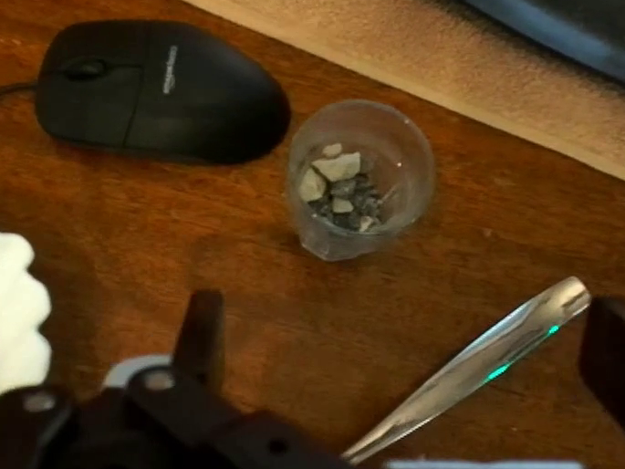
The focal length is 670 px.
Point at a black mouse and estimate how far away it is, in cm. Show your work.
Position in the image: (150, 89)
Edge pixels: (41, 69), (289, 110)
Apparent size = sqrt((289 - 41)^2 + (110 - 69)^2) = 251 px
True size: about 10.6 cm
Distance from the camera = focal length * true size / apparent size = 670 * 10.6 / 251 = 28.3 cm
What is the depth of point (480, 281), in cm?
28.7
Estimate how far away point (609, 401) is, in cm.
14.7
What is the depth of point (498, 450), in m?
0.27
